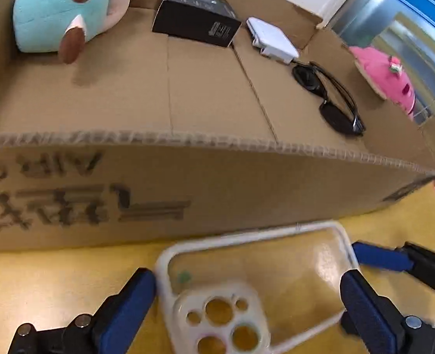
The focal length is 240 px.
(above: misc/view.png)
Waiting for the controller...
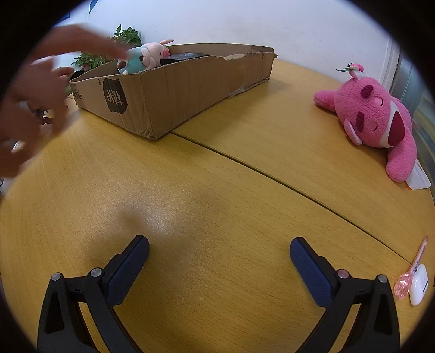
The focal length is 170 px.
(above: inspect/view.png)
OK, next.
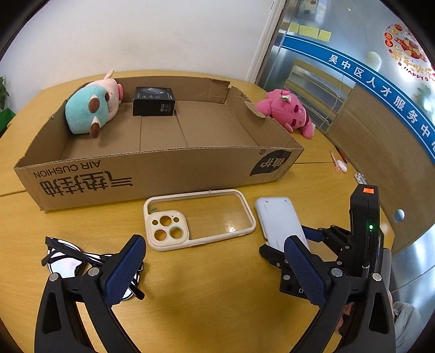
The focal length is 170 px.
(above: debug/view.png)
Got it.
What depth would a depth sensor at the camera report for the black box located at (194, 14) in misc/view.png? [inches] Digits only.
8.7
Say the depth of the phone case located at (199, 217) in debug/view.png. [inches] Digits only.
9.2
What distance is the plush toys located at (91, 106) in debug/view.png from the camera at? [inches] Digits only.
8.0
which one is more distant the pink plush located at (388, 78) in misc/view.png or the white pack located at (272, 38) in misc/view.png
pink plush
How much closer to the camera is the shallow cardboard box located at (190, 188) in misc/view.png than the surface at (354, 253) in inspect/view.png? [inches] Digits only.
0.9
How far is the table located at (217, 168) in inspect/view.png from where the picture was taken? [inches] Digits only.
6.1
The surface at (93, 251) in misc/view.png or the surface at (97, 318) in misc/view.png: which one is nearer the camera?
surface at (97, 318) in misc/view.png
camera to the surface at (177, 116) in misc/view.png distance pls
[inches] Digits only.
6.5
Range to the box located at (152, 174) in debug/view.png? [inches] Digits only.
7.3
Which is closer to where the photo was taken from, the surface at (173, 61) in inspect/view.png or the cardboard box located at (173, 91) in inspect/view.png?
cardboard box located at (173, 91) in inspect/view.png
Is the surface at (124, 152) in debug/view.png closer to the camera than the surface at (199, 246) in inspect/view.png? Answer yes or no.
No.
